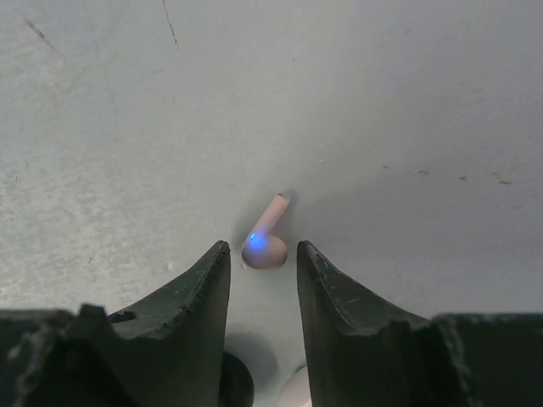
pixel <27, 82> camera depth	140 mm
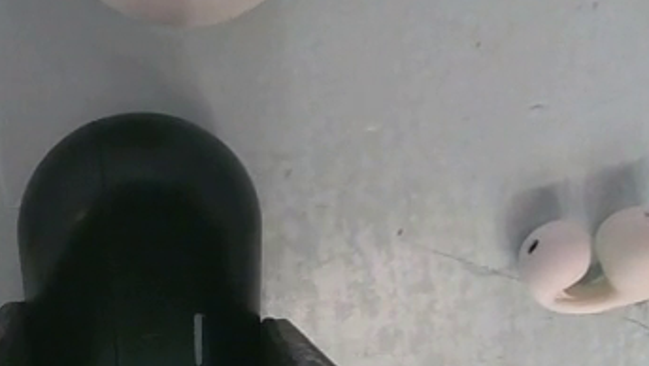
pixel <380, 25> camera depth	142 mm
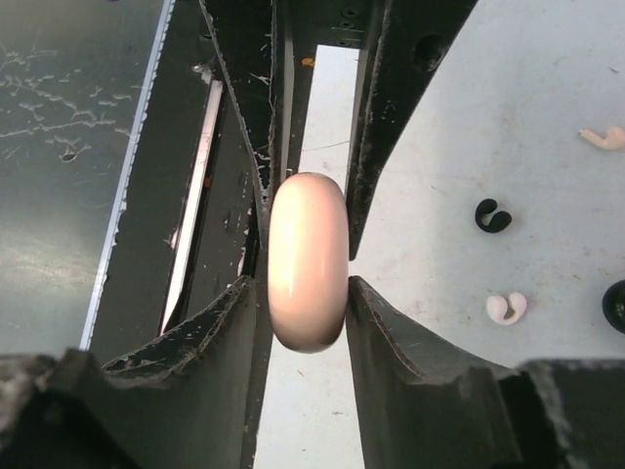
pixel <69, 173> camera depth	385 mm
